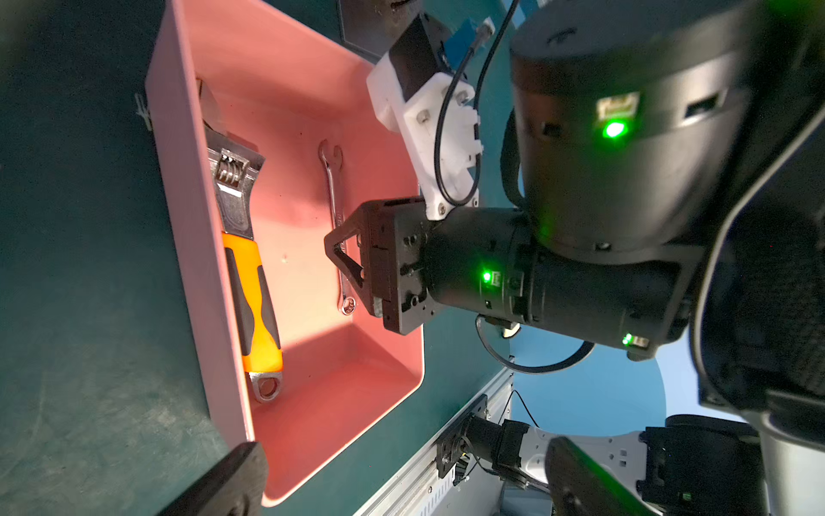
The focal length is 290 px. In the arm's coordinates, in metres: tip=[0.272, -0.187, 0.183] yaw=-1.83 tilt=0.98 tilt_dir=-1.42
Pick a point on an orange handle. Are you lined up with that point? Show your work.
Orange handle: at (249, 290)
Where the gripper would land if lowered straight down: (207, 328)
Offset right in the image ≈ 0.021 m
Offset up in the image ≈ 0.023 m
Image right, in the arm's axes = (cos(yaw), sin(yaw)) = (cos(-1.83), sin(-1.83)) = (-0.256, -0.967)
Image up, in the arm's axes = (-sin(yaw), cos(yaw)) = (0.967, -0.256)
Move = offset right × image right + offset up × image up = 0.021 × (-0.256, -0.967) + 0.023 × (0.967, -0.256) = (0.017, -0.026) m
New position = tip + move = (0.272, -0.187) + (0.017, -0.026) = (0.289, -0.213) m
Length of the move = √(0.017² + (-0.026)²) = 0.031 m
Lined up (within 0.02 m)? 0.031 ≥ 0.02, so no
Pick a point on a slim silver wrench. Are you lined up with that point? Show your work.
Slim silver wrench: at (333, 200)
Where the gripper would land if lowered straight down: (207, 328)
Offset right in the image ≈ 0.103 m
Offset up in the image ≈ 0.085 m
Image right, in the arm's axes = (cos(yaw), sin(yaw)) = (cos(-1.83), sin(-1.83)) = (-0.256, -0.967)
Image up, in the arm's axes = (-sin(yaw), cos(yaw)) = (0.967, -0.256)
Move = offset right × image right + offset up × image up = 0.103 × (-0.256, -0.967) + 0.085 × (0.967, -0.256) = (0.056, -0.121) m
New position = tip + move = (0.272, -0.187) + (0.056, -0.121) = (0.328, -0.308) m
Length of the move = √(0.056² + (-0.121)²) = 0.133 m
Lined up (within 0.02 m)? 0.133 ≥ 0.02, so no
